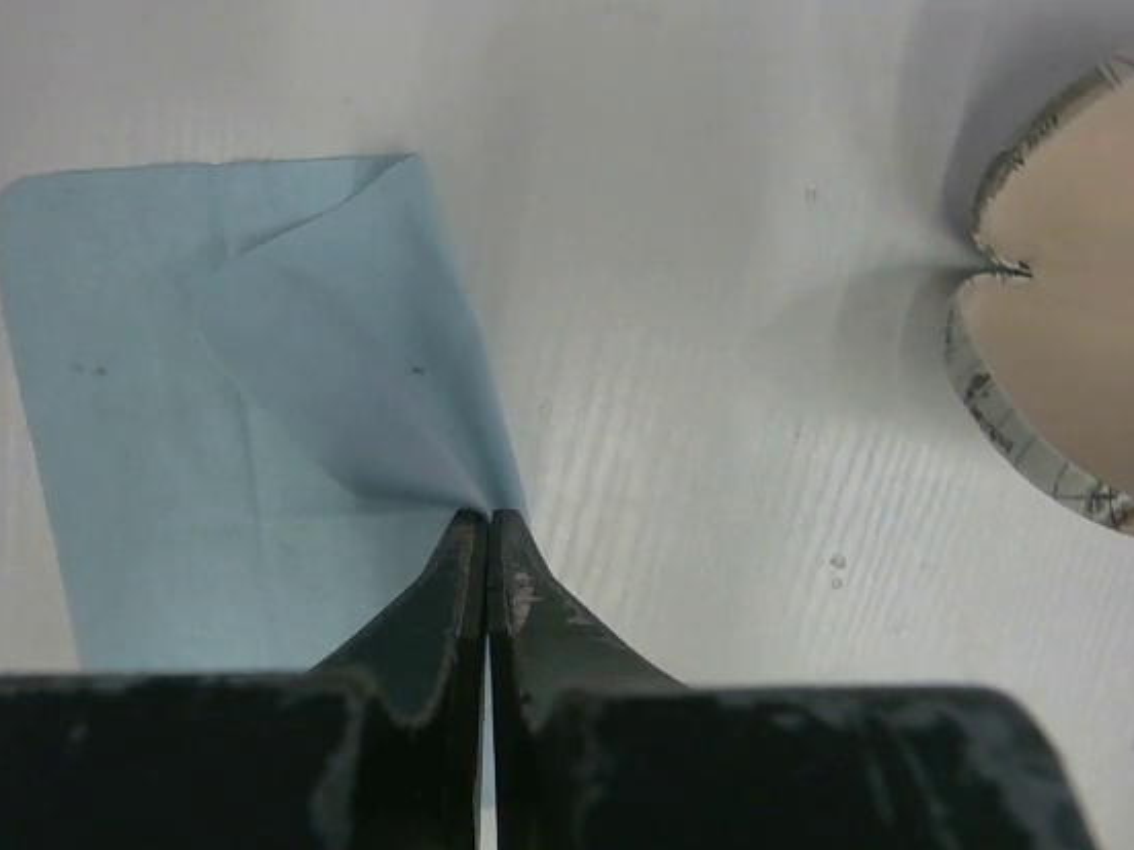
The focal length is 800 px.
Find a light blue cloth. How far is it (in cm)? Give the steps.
Position in the image: (255, 378)
Edge pixels: (36, 451), (483, 352)
Apparent size = √((483 - 36)² + (451 - 352)²) = 458 px
Real size ≈ 8.7 cm
Distance from the camera = focal length × real size / apparent size = 800 × 8.7 / 458 = 15.2 cm
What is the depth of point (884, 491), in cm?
17.8
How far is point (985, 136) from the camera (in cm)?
16.3
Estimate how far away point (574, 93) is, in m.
0.150
